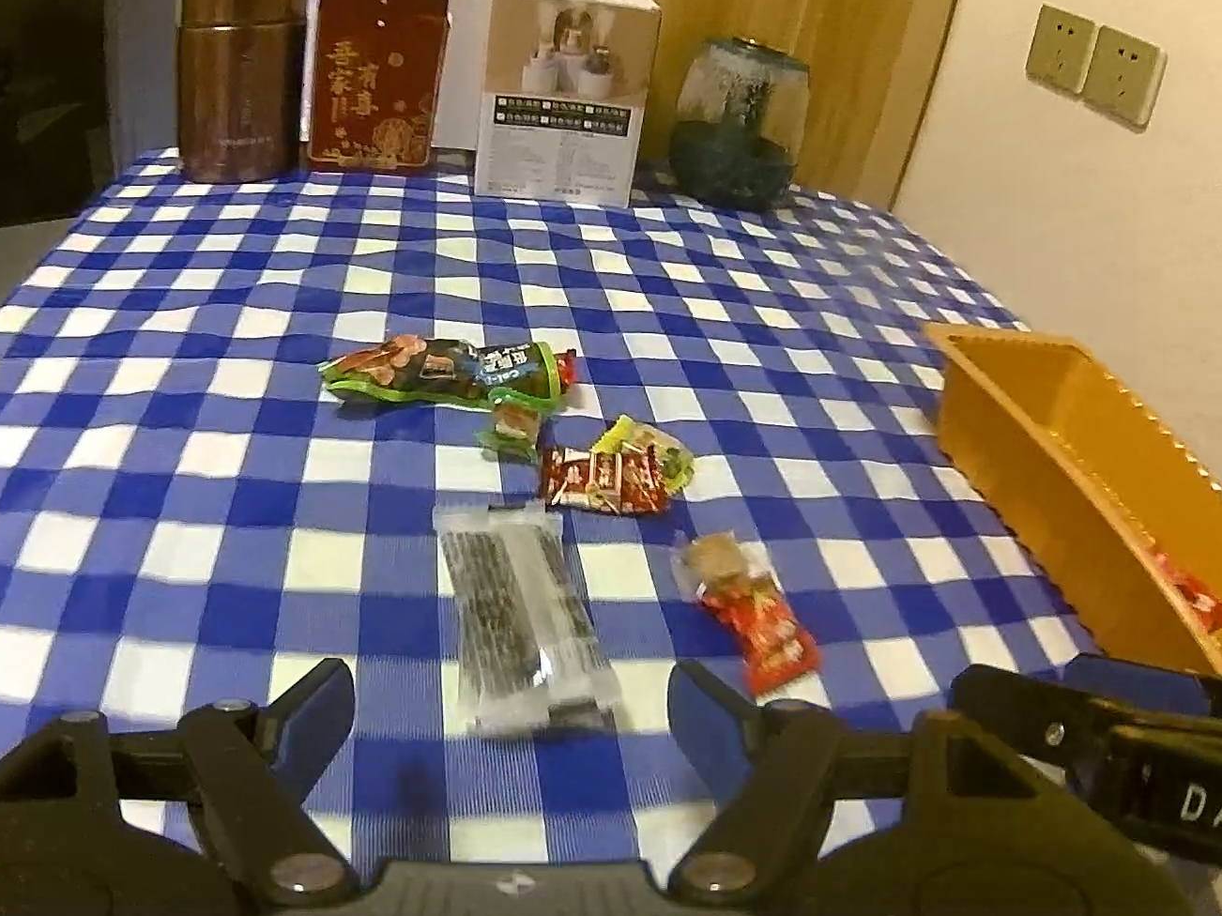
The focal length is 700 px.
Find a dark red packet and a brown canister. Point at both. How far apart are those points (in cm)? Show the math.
Dark red packet: pixel (603, 480), depth ≈ 28.4 cm
Brown canister: pixel (242, 68), depth ≈ 44.4 cm
Difference in the image plane ≈ 41.3 cm
Depth difference = 44.4 − 28.4 = 16.0 cm
Total distance = √(difference in the image plane² + depth difference²) = √(41.3² + 16.0²) = 44.3 cm
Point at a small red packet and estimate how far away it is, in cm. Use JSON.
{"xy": [758, 626], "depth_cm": 23.3}
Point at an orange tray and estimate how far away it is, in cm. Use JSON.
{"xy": [1031, 443], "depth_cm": 27.1}
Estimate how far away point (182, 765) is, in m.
0.08
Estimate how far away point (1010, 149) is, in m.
0.52
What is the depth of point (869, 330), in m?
0.45
